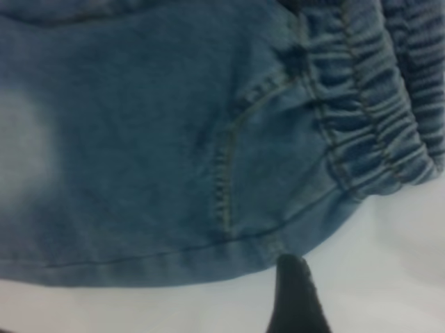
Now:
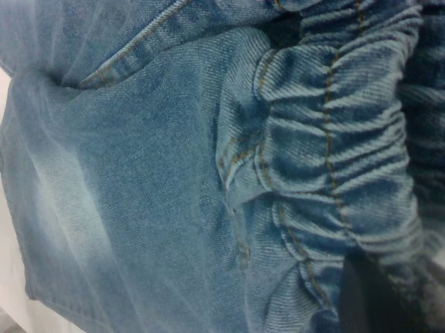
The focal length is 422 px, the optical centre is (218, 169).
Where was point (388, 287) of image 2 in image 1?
on the gripper
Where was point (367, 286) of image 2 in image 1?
on the gripper
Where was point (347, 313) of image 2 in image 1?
on the gripper
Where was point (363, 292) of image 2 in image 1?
on the gripper
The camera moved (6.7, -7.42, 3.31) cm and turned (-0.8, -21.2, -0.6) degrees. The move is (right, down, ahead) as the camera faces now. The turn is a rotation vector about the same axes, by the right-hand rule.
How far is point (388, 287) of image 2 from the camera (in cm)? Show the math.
In image 1: it moves with the camera, so can't triangulate
Depth ≈ 10.3 cm
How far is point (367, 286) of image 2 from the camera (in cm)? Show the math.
In image 1: it moves with the camera, so can't triangulate
Depth ≈ 10.3 cm
